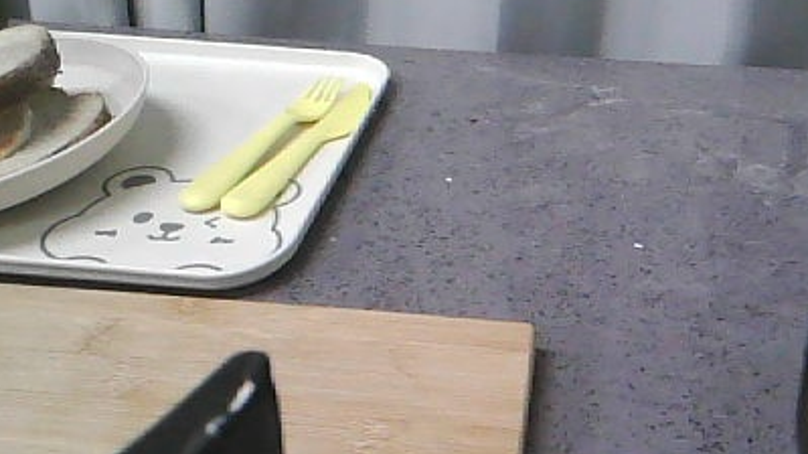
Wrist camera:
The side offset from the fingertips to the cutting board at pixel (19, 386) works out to 7.7 inches to the left.
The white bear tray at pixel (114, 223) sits 17.3 inches from the gripper's fingertips.
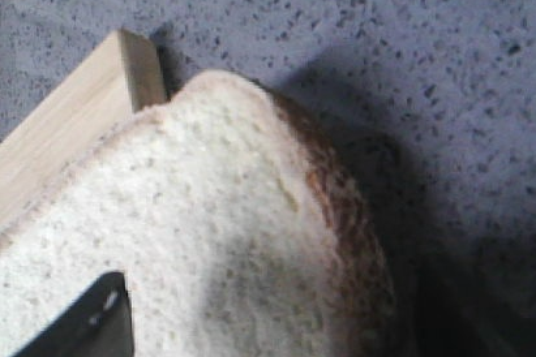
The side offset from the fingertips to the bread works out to 0.5 inches to the left.
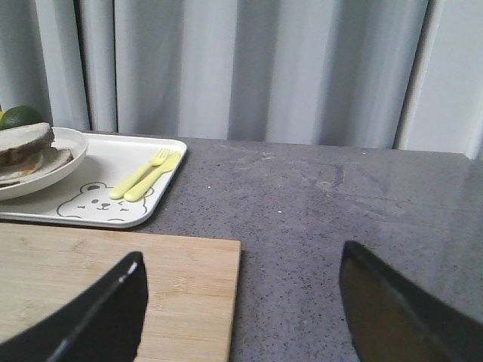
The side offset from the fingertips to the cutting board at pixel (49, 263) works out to 7.7 inches to the left.
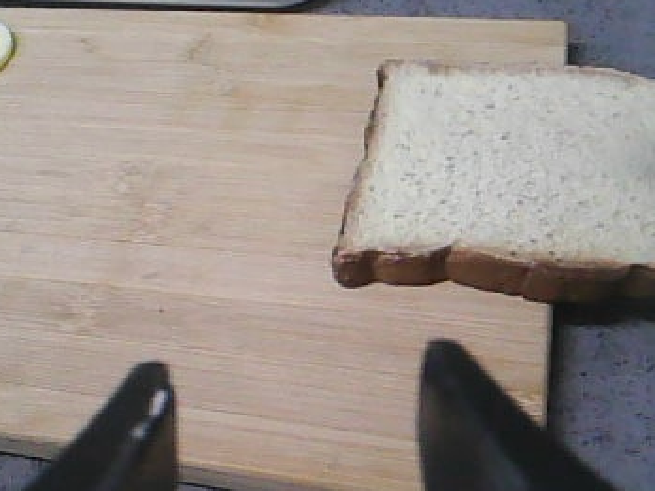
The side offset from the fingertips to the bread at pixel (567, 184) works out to 3.8 inches to the right.
